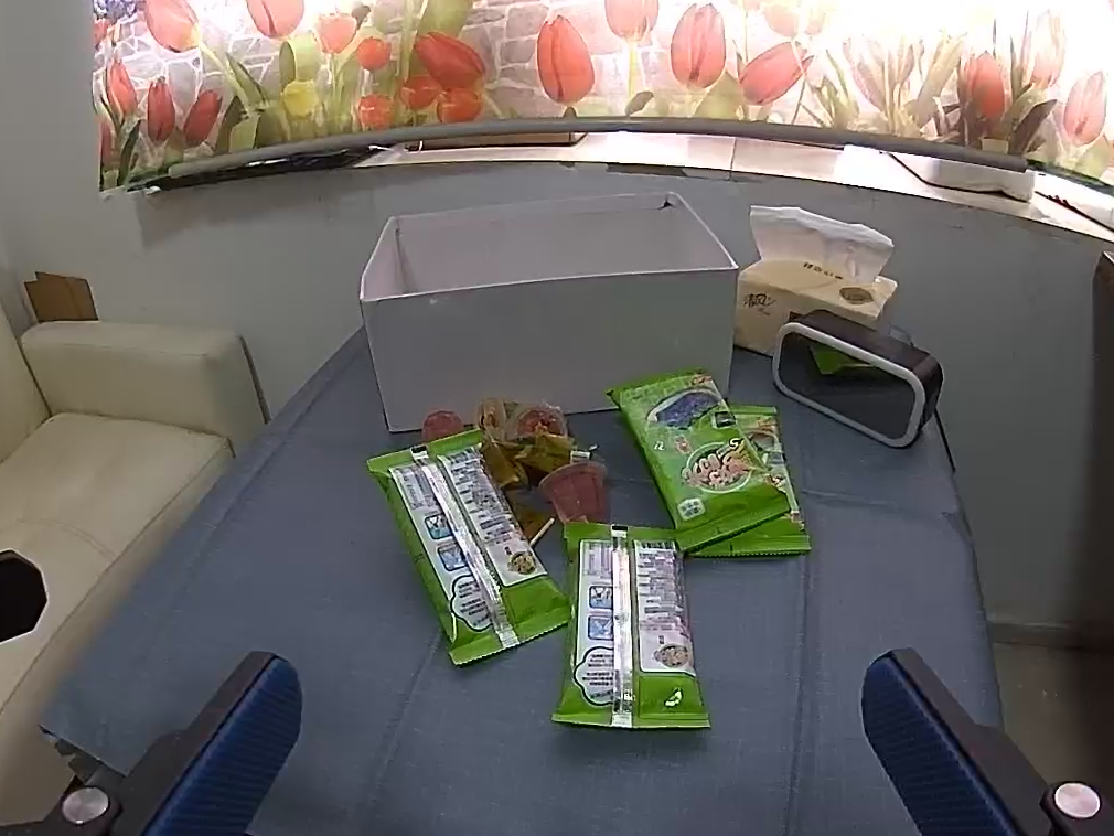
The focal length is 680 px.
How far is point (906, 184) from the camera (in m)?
0.67
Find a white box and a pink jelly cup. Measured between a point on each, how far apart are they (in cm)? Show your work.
White box: pixel (560, 299), depth: about 48.6 cm
Pink jelly cup: pixel (572, 489), depth: about 43.6 cm
Offset in the image plane: about 13.6 cm
Depth offset = 48.6 - 43.6 = 5.0 cm
Total distance = sqrt(offset in the image plane^2 + depth offset^2) = sqrt(13.6^2 + 5.0^2) = 14.5 cm
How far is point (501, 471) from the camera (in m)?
0.46
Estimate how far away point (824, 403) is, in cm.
52.9
